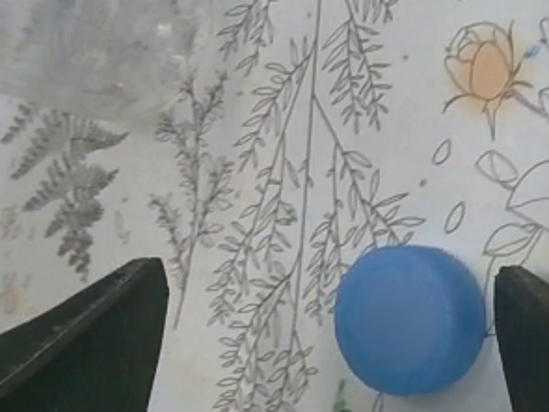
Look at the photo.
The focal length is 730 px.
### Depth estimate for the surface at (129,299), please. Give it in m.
About 0.133 m.

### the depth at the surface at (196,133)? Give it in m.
About 0.226 m.

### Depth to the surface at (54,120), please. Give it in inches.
About 11.2 in.

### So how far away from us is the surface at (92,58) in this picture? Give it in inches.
About 8.2 in.

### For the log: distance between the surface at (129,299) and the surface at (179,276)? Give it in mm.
About 91 mm.

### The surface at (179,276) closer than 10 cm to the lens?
No.

